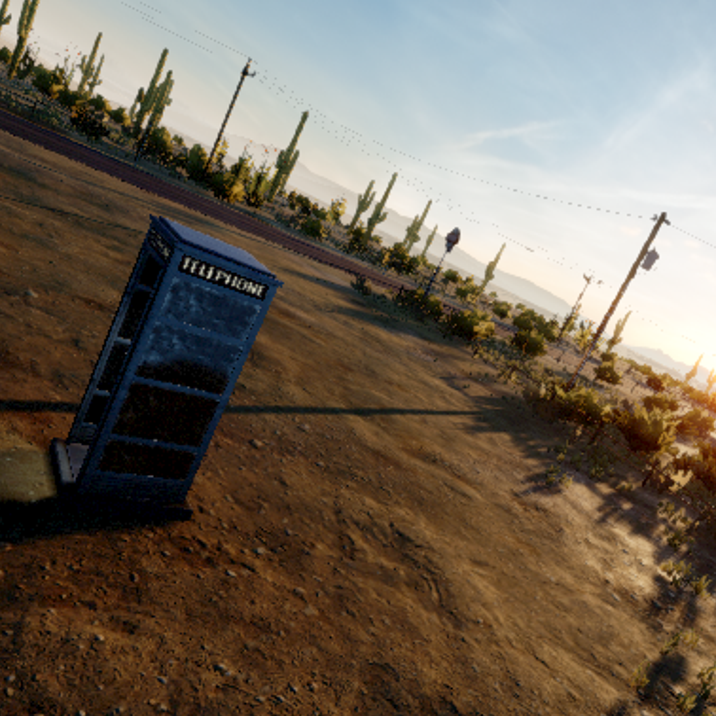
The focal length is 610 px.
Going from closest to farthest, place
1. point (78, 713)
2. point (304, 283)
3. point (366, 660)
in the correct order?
1. point (78, 713)
2. point (366, 660)
3. point (304, 283)

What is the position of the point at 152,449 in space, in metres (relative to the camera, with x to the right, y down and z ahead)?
(-1.93, 0.91, 6.22)

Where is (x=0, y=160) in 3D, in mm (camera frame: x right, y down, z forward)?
(-10427, -5833, 20604)

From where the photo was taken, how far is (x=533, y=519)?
1090 cm

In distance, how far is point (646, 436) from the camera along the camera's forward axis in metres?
22.1

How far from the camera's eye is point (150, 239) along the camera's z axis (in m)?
6.26

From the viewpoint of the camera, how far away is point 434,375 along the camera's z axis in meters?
19.3

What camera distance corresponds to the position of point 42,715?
13.1 feet

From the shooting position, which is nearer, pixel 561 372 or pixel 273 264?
pixel 273 264

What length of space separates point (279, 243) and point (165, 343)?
26919 millimetres

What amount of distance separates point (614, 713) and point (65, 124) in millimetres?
43797

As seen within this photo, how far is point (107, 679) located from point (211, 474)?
11.3 feet

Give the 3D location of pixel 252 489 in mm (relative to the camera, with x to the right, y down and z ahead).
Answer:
(-1253, 1673, 7814)

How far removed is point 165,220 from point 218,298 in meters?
0.95

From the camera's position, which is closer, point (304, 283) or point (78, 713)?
point (78, 713)

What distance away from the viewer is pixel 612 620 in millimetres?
8263

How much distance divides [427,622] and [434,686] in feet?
3.25

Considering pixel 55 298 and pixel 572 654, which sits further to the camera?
pixel 55 298

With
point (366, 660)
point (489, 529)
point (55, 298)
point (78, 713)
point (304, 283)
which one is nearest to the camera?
point (78, 713)

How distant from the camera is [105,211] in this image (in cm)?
2056

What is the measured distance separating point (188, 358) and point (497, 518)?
6.57 metres

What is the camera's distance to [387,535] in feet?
26.5

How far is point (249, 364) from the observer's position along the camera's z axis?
1243 cm
